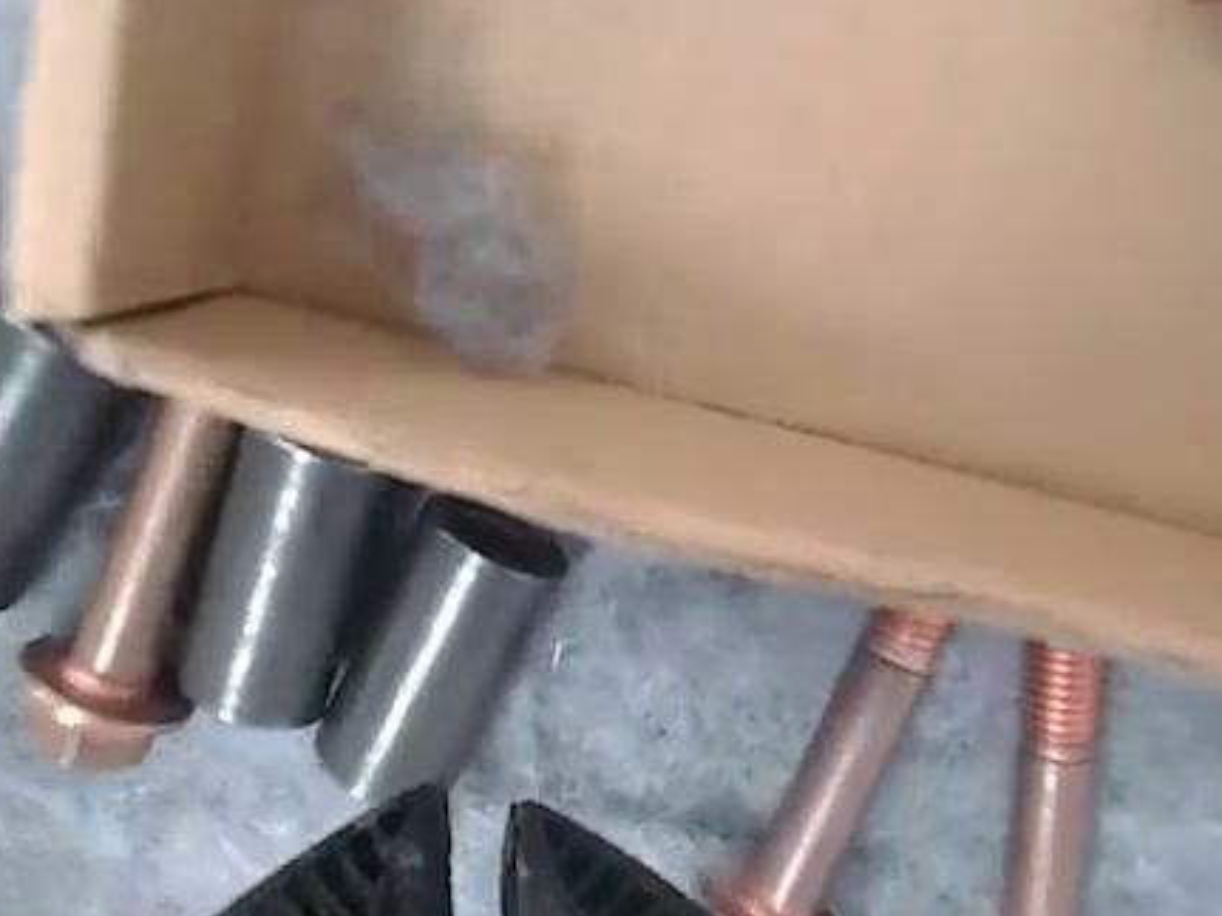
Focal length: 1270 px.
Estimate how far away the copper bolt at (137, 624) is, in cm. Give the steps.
Actual span ~ 4.1 cm
Opposite edges: (64, 757), (226, 464)
Span in the image = sqrt((226 - 64)**2 + (757 - 464)**2) = 335 px
Depth = focal length * actual span / span in the image = 1270 * 4.1 / 335 = 15.5 cm
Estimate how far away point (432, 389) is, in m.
0.133
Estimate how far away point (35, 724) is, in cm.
15.7
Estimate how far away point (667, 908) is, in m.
0.114
